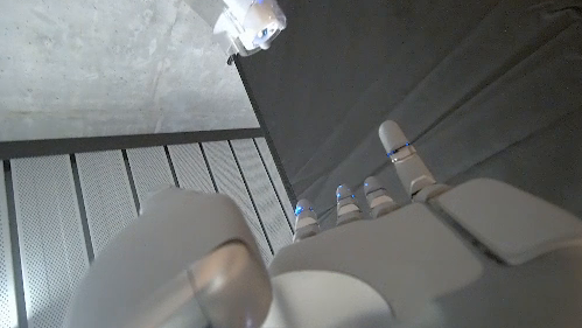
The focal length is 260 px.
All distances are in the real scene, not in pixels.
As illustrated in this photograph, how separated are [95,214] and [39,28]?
673 millimetres

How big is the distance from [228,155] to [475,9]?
1462 millimetres

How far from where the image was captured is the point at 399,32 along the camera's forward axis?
1.853 ft

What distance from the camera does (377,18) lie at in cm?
60.2

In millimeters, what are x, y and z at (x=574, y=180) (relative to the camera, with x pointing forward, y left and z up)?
(383, -448, -24)

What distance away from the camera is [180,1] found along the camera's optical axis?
977 mm

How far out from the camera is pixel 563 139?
1.273 feet

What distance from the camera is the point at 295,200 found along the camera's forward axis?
880 millimetres

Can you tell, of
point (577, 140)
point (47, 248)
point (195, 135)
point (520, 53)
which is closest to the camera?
point (577, 140)

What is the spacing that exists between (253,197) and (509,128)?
54.48 inches

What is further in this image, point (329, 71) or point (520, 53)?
point (329, 71)

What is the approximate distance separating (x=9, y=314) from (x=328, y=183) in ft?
3.69

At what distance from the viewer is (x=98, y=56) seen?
1.02m

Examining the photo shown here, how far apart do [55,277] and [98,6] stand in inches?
35.53

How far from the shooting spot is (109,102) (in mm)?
1213

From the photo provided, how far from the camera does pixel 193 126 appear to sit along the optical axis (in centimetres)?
161.3

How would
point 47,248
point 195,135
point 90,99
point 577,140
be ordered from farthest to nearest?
point 195,135 > point 90,99 > point 47,248 > point 577,140

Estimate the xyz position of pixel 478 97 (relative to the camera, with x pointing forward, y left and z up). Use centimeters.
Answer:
(46.5, -35.4, 11.5)

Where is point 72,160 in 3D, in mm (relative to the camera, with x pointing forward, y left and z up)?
(1246, 986, 15)

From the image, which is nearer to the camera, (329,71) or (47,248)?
(329,71)

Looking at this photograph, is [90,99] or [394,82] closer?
[394,82]

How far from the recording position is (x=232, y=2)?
0.813 feet

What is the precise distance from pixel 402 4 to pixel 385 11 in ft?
0.14
